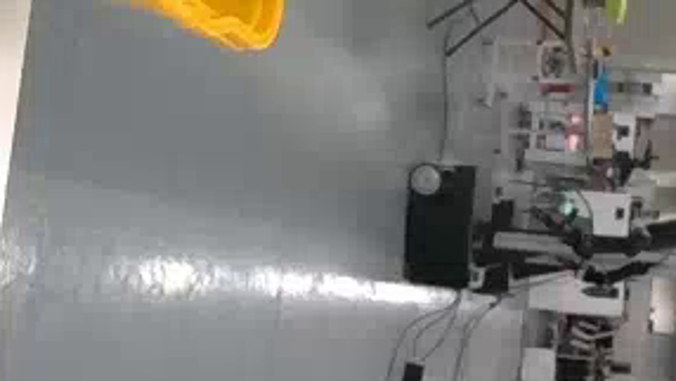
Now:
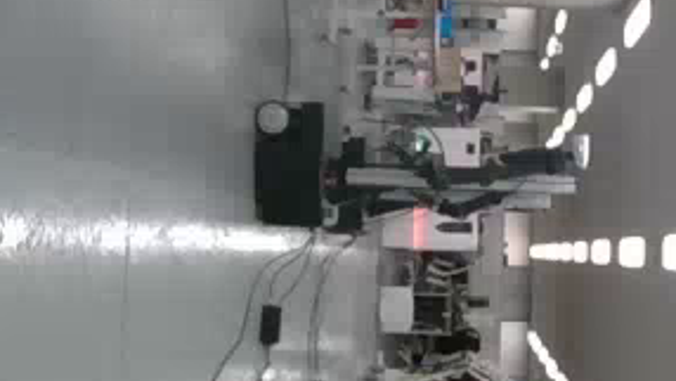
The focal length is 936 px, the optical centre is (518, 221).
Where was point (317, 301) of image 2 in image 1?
[460, 361]
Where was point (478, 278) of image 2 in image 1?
[622, 343]
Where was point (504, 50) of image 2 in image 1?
[659, 115]
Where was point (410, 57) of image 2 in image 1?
[562, 122]
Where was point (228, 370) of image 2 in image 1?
out of view
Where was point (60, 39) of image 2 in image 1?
[229, 103]
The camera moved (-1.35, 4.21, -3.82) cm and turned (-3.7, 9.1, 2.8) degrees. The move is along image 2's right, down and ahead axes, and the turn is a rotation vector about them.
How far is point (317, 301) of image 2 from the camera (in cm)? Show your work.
Same point in image 1: (460, 361)
Lens distortion: small
Without the rotation = (460, 361) rotated by (3.7, -9.1, -2.8) degrees = (315, 308)
Shift in y = 308 - 301 = 7 px, too small to triangulate
Depth ≈ 611.6 cm
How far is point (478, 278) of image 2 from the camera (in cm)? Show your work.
Same point in image 1: (622, 343)
Lens distortion: small
Without the rotation = (622, 343) rotated by (3.7, -9.1, -2.8) degrees = (477, 280)
Shift in y = 280 - 278 = 2 px, too small to triangulate
Depth ≈ 918.8 cm
